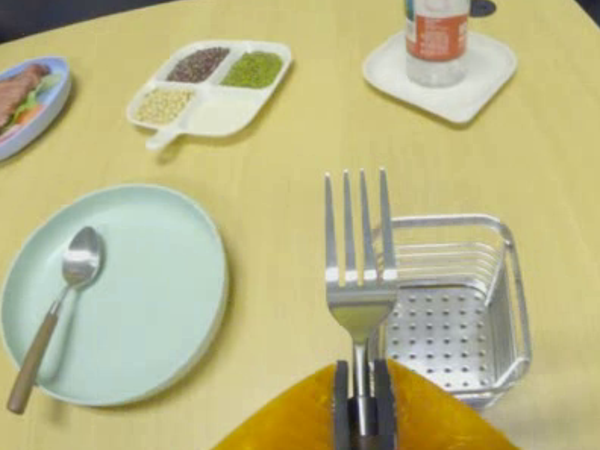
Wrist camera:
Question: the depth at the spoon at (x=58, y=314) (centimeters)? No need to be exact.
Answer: around 34 centimeters

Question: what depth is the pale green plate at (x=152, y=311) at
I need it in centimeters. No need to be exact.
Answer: around 35 centimeters

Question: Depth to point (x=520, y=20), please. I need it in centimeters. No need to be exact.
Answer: around 49 centimeters

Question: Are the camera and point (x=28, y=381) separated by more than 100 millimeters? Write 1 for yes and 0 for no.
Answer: 1

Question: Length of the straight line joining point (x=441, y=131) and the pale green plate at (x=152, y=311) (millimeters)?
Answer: around 295 millimeters

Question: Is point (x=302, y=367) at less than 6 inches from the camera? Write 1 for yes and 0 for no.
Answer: 0

